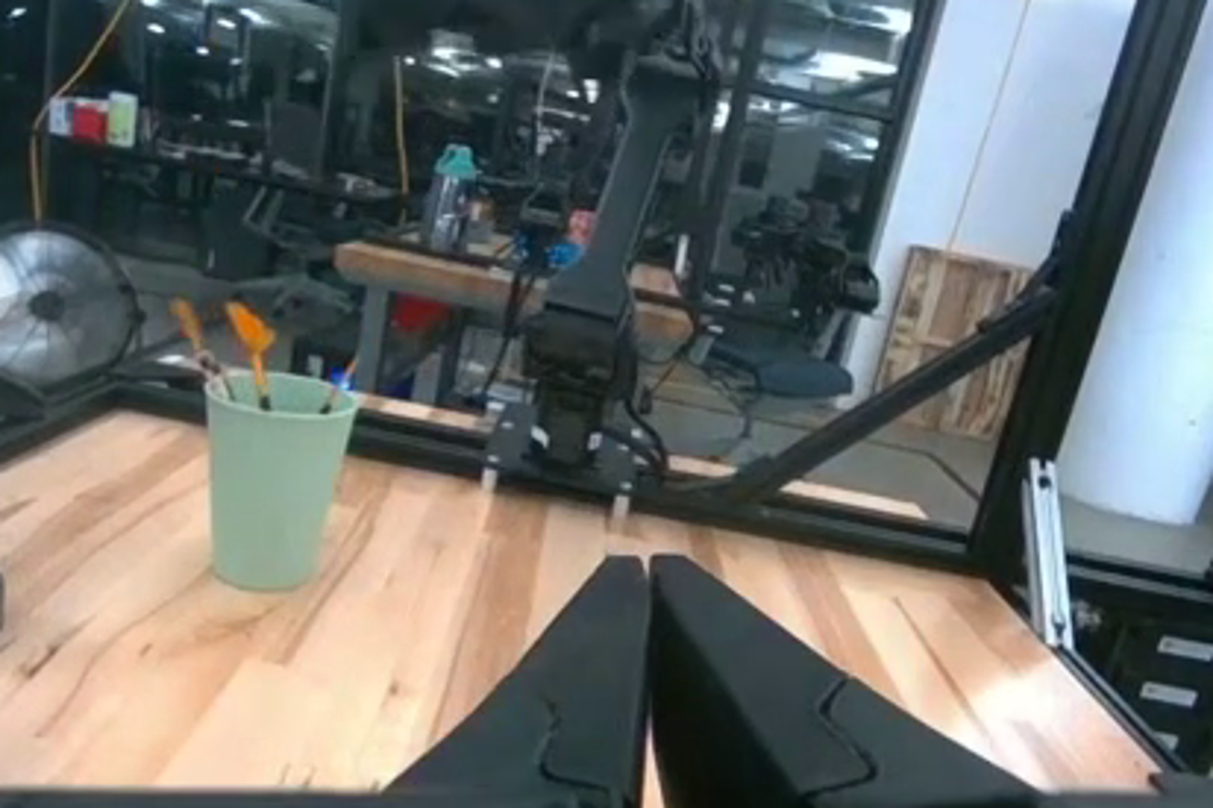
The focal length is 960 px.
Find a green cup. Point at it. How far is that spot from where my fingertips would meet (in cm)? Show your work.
Where the fingertips would meet: pixel (660, 595), depth ≈ 11.0 cm
Green cup: pixel (277, 448), depth ≈ 49.3 cm
Forward = object depth − fingertip depth = 49.3 − 11.0 = 38.3 cm
Right of the fingertips ≈ -16.3 cm
Down from the fingertips ≈ -0.9 cm
Total distance = √(forward² + right² + down²) = √(38.3² + (-16.3)² + (-0.9)²) = 41.6 cm
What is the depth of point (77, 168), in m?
3.77
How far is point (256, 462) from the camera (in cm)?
49.6
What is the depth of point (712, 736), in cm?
7.7
